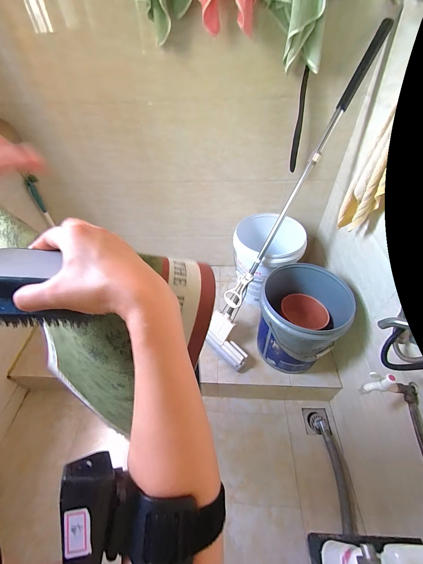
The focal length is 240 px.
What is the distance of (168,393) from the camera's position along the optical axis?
165mm

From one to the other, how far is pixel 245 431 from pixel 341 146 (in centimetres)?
120.5

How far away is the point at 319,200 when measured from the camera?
43.52 inches

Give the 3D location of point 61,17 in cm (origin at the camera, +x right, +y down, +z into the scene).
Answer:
(-46.5, -82.1, 75.6)

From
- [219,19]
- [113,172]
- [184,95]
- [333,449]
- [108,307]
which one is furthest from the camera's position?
[113,172]

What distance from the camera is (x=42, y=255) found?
216 mm

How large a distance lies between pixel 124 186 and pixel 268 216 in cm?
67.7

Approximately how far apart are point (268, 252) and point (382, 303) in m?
0.419

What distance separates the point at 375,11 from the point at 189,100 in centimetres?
58.8

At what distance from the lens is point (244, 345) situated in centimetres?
111.1

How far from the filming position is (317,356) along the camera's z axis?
2.848 feet

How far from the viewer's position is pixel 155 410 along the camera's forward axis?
164 millimetres

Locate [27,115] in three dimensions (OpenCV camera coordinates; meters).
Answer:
(-0.687, -0.621, 0.908)

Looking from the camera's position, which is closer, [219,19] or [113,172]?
[219,19]

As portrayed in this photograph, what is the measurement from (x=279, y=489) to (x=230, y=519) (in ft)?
0.648

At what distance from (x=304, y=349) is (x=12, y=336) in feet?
4.094

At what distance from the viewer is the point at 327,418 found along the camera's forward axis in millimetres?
1023

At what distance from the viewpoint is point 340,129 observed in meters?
0.911

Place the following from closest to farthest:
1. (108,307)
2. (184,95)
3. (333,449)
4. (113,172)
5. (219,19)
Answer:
(108,307) → (219,19) → (184,95) → (333,449) → (113,172)

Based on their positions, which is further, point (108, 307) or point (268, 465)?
point (268, 465)

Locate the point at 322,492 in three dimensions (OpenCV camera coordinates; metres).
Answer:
(0.390, 0.745, 0.861)

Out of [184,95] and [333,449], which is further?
[333,449]

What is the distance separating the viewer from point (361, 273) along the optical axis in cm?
84.2
